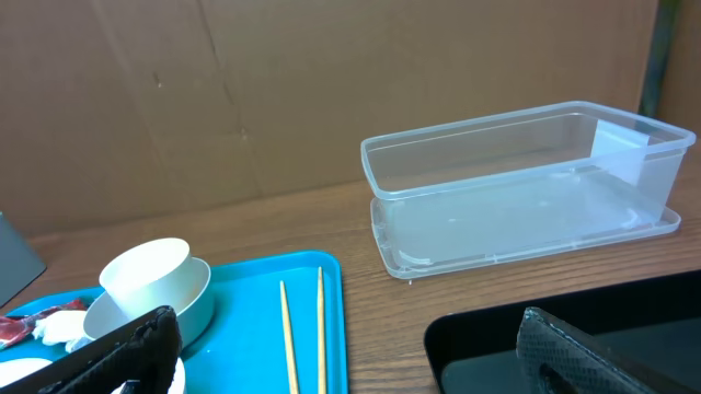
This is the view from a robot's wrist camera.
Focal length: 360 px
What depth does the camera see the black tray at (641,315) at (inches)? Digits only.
10.8
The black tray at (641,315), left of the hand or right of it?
right
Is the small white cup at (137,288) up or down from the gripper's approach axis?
down
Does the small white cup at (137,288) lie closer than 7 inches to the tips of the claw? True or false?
false
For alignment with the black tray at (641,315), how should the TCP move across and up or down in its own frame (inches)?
right: 9.0 and down: 5.1
